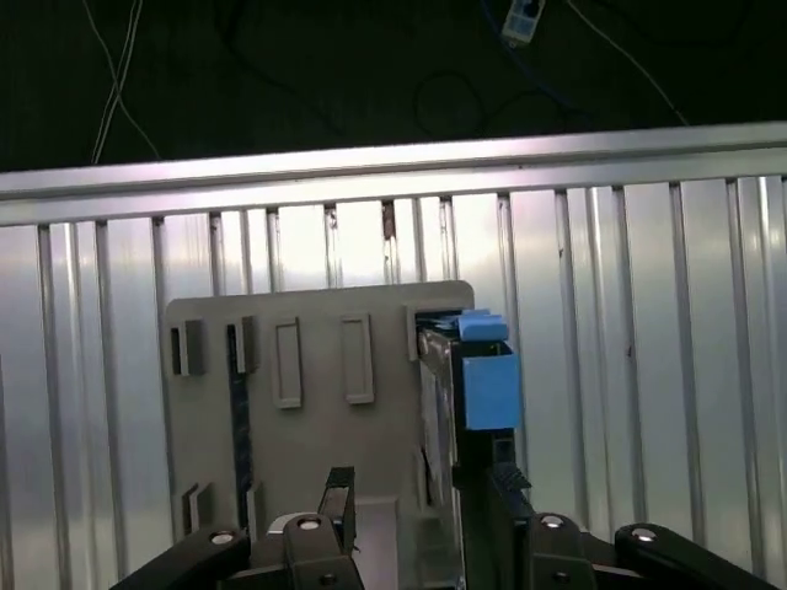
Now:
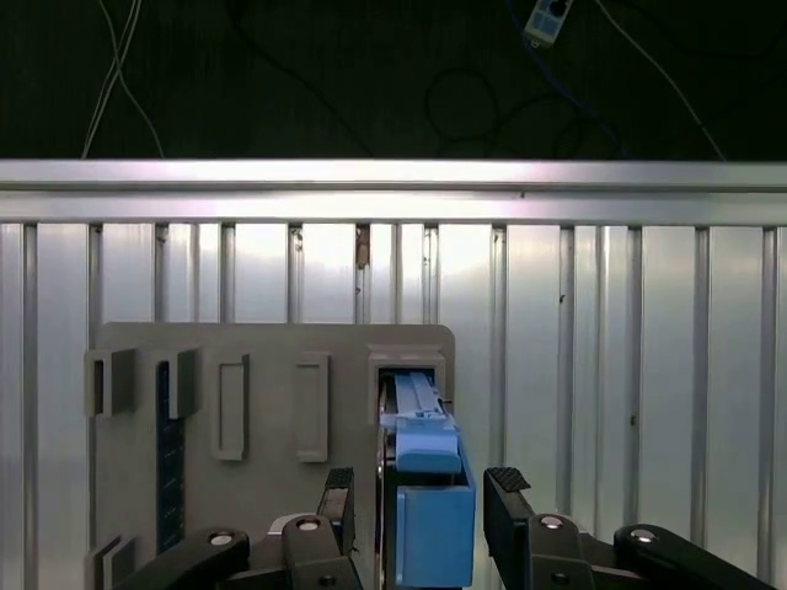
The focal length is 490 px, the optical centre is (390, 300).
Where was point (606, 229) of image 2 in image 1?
[594, 190]
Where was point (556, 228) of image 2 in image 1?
[551, 192]
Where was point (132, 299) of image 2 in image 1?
[193, 278]
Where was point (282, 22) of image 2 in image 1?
[272, 40]
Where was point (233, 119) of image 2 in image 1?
[231, 134]
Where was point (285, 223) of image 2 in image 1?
[321, 204]
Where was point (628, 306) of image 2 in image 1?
[618, 254]
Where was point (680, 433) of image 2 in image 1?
[670, 359]
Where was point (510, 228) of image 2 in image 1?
[513, 195]
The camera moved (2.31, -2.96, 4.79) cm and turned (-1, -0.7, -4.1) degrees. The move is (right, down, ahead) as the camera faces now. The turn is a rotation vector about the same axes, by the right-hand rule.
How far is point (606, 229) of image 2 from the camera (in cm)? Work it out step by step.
Same point in image 1: (594, 190)
Lens distortion: small
Corrected for the turn = (594, 190) rotated by (1, 0.7, 4.1) degrees = (610, 196)
Disparity in y = 196 - 229 = -33 px
Pixels from centre = 196 - 300 = -104 px
Depth = (focal length * move down - pixels from centre * move ahead) / disparity = (490 * (-2.96) - (-104) * 4.79) / (-33) = (-1450.4 - (-498.16)) / (-33) = -952.24 / (-33) = 28.9 cm
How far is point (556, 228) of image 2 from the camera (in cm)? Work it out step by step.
Same point in image 1: (551, 192)
Lens distortion: small
Corrected for the turn = (551, 192) rotated by (1, 0.7, 4.1) degrees = (566, 195)
Disparity in y = 195 - 228 = -33 px
Pixels from centre = 195 - 300 = -105 px
Depth = (focal length * move down - pixels from centre * move ahead) / disparity = (490 * (-2.96) - (-105) * 4.79) / (-33) = (-1450.4 - (-502.95)) / (-33) = -947.45 / (-33) = 28.7 cm
